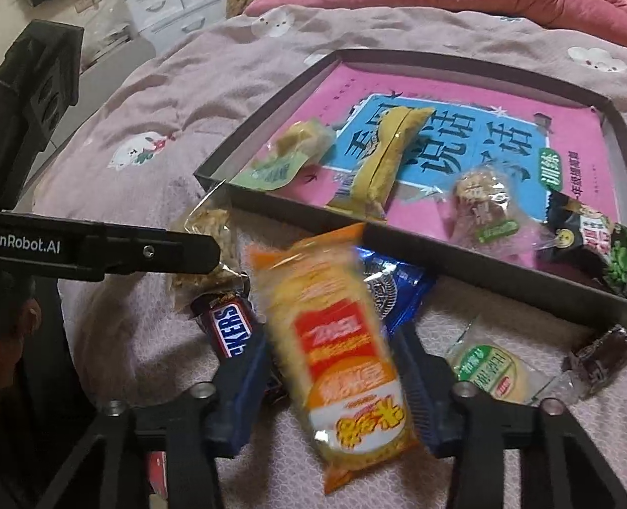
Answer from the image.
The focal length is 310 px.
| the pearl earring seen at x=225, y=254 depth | can't see any pearl earring |
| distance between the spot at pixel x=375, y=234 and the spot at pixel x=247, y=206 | 9.1 centimetres |
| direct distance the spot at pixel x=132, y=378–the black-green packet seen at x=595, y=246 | 27.2 centimetres |
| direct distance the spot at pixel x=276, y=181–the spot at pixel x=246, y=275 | 6.3 centimetres |
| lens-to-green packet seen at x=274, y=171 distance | 20.9 centimetres |
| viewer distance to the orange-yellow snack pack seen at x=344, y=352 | 10.5 centimetres |
